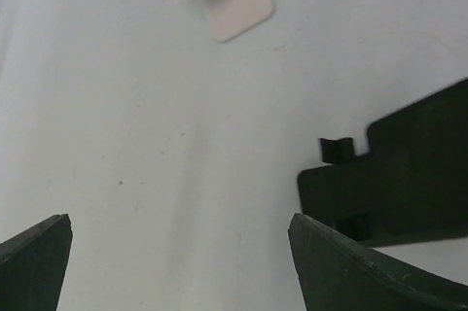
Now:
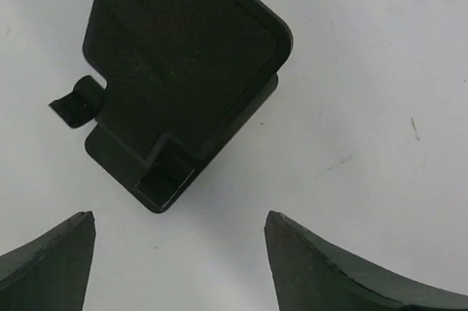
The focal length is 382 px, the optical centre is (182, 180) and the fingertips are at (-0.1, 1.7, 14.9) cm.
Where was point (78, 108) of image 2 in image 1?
[332, 151]
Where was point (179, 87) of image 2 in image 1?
[416, 187]
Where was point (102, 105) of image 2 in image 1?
[349, 161]
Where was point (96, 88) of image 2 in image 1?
[351, 149]
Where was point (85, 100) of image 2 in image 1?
[339, 150]
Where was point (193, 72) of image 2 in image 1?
[434, 189]
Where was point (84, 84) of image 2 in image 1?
[346, 141]
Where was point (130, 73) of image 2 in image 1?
[391, 158]
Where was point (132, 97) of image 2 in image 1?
[378, 171]
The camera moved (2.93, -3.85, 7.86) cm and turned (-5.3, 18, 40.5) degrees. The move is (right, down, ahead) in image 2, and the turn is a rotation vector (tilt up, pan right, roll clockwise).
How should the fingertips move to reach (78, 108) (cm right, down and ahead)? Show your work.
Match in image 1: (332, 151)
Lens distortion: small
Corrected for the turn = (332, 151) rotated by (5.3, -18, -40.5) degrees = (152, 72)
Parallax in x = 152 - 78 = 74 px
Pixels from centre = 152 - 182 = -30 px
Depth = (focal length · move right - pixels from centre · move ahead) / parallax = (382 · 2.93 - (-30) · 7.86) / 74 = (1119.26 - (-235.8)) / 74 = 1355.06 / 74 = 18.3 cm
Right of the camera = (x - centre x) · depth / focal length = (78 - 182) · 18.3 / 382 = -5.0 cm
Down from the camera = (y - centre y) · depth / focal length = (108 - 180) · 18.3 / 382 = -3.4 cm
From the fingertips = (right, down, depth) - fingertips = (-5.0, -3.4, 18.3) - (-0.1, 1.7, 14.9) = (-4.9, -5.1, 3.4) cm
Is that point where the fingertips would close? no
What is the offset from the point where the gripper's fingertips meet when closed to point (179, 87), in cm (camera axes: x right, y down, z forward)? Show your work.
Match in image 1: (416, 187)
Lens distortion: too large to triangulate
Estimated depth ≈ 13.8 cm
Right of the camera = (x - centre x) · depth / focal length = (179 - 182) · 13.8 / 382 = -0.1 cm
Down from the camera = (y - centre y) · depth / focal length = (87 - 180) · 13.8 / 382 = -3.4 cm
From the fingertips = (right, down, depth) - fingertips = (-0.1, -3.4, 13.8) - (-0.1, 1.7, 14.9) = (0.0, -5.1, -1.1) cm
Is that point where the fingertips would close? no
